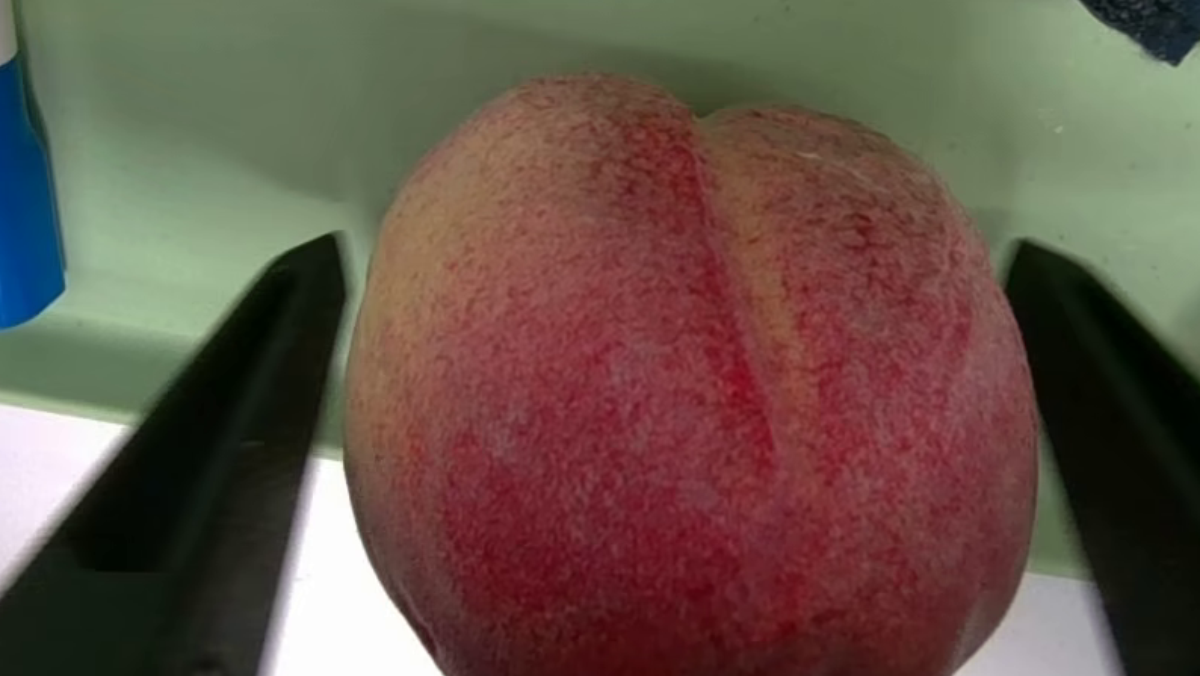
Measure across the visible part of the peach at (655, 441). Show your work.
Real size ~ 6.0 cm
Edge pixels: (346, 385), (1036, 511)
Size in pixels = sqrt((1036 - 346)**2 + (511 - 385)**2) = 701 px
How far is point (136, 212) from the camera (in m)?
0.14
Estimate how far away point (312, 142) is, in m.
0.13
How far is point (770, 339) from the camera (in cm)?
7.5
